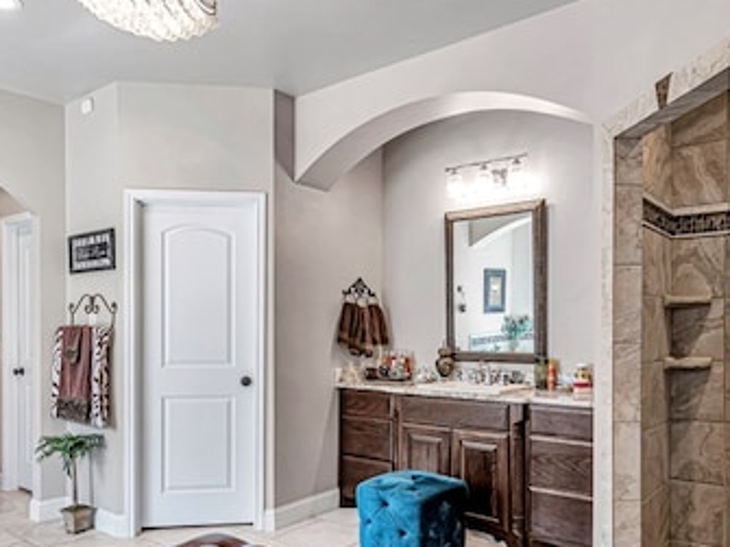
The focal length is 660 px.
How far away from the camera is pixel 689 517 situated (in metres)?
3.36

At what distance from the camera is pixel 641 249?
2882mm

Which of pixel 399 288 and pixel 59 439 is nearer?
pixel 59 439

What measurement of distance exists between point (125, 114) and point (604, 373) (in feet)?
10.2

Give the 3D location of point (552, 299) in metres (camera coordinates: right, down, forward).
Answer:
(1.19, 0.18, 4.18)

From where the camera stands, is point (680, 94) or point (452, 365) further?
point (452, 365)

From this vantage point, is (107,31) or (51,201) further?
(51,201)

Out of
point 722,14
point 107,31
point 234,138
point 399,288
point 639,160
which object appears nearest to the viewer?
point 722,14

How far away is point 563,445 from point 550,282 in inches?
44.5

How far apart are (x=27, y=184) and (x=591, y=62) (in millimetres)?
3448

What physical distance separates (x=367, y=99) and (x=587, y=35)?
1.34 m

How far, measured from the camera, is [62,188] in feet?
14.8

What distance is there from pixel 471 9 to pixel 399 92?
2.27 feet

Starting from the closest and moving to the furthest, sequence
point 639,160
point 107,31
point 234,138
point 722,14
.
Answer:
point 722,14, point 639,160, point 107,31, point 234,138

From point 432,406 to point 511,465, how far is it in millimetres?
611

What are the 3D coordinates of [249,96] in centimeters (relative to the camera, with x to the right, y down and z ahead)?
(-71, -107, 420)

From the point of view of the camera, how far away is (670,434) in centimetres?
337

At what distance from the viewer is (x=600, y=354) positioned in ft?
9.44

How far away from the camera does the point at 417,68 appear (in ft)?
12.2

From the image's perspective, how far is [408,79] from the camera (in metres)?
3.76

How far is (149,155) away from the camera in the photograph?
13.4ft

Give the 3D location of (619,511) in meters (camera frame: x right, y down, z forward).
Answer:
(1.09, 1.02, 2.73)

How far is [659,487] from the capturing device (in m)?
3.18
